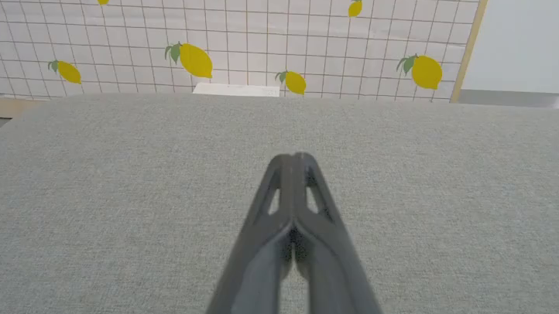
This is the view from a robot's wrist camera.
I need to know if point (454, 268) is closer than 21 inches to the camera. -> Yes
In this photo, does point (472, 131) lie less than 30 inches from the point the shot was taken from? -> Yes
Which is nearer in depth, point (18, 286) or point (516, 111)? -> Point (18, 286)
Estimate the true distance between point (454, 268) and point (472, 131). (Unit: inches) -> 7.9 inches
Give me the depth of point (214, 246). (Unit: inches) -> 10.2 inches
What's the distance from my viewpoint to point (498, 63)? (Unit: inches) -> 43.1 inches
